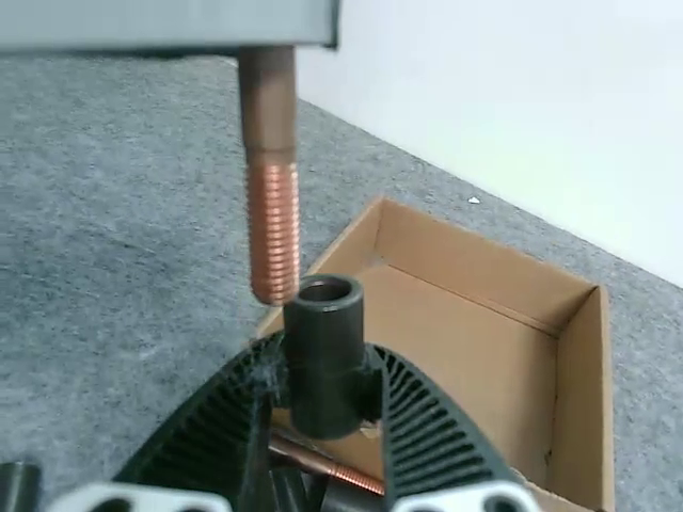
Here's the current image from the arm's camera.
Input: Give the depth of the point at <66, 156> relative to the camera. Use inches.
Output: The depth is 14.5 in.
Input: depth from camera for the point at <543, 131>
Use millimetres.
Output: I'd estimate 424 mm.
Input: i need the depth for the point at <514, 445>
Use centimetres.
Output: It's about 24.9 cm away.
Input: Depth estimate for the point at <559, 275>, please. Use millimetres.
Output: It's roughly 297 mm from the lens.
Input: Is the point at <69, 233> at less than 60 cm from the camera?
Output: Yes
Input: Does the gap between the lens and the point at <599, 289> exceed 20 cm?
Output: Yes
